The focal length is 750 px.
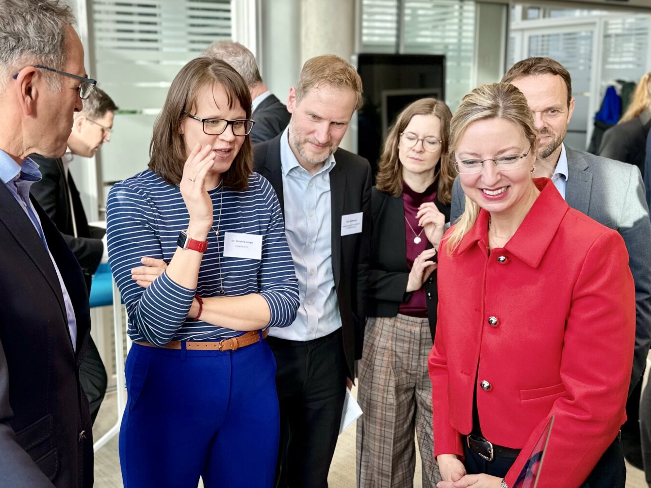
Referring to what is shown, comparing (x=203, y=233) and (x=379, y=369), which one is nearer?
(x=203, y=233)

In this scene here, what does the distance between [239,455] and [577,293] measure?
1.01 metres

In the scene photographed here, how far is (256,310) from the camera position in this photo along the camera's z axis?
2000 millimetres

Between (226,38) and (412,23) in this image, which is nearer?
(226,38)

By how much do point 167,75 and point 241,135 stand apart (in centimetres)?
322

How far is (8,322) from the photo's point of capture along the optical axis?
112 cm

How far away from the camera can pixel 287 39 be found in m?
5.55

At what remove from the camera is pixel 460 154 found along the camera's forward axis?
5.71ft

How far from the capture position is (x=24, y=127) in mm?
1224

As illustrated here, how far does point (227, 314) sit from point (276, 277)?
24 centimetres

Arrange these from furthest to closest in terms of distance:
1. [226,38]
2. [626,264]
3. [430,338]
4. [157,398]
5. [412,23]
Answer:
[412,23]
[226,38]
[430,338]
[157,398]
[626,264]

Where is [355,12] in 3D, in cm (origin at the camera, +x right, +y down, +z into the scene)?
(23, -178, 594)

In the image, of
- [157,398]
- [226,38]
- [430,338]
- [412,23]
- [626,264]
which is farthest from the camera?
[412,23]

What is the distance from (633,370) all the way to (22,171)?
1.71 meters

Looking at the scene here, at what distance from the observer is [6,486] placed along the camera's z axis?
2.85ft

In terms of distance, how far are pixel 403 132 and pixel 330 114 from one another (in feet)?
1.34

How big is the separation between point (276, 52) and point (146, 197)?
3.74 metres

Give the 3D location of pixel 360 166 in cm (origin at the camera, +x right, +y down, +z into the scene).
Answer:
(12, -27, 268)

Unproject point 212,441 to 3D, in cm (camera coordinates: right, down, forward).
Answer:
(-31, 55, 206)

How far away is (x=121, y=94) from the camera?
486 cm

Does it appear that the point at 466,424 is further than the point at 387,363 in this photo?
No

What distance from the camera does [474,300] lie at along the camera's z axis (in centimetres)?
174

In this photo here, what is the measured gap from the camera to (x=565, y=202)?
1733 millimetres
